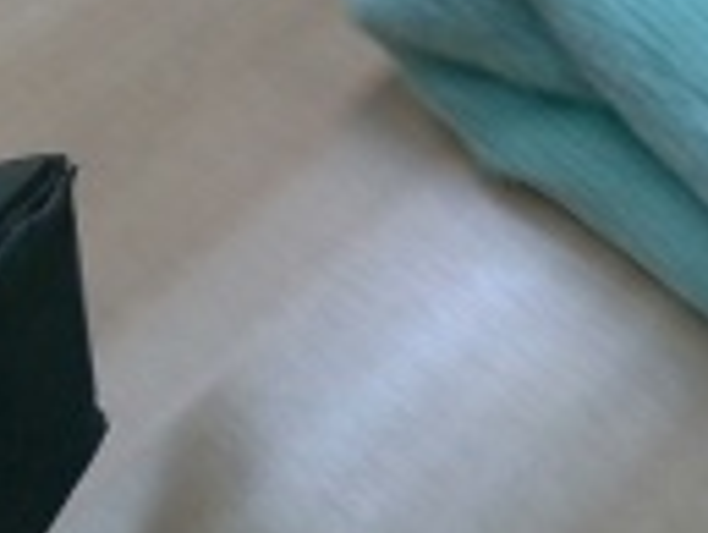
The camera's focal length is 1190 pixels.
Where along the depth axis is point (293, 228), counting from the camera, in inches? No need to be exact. 5 in, roughly.
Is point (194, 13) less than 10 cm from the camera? no
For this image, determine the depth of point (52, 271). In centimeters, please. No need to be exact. Its depth is about 9 cm.
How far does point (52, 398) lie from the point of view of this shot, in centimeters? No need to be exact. Close to 9 cm.
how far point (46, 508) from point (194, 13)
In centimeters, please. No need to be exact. Straight line: 7 cm.
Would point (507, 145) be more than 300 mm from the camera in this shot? no
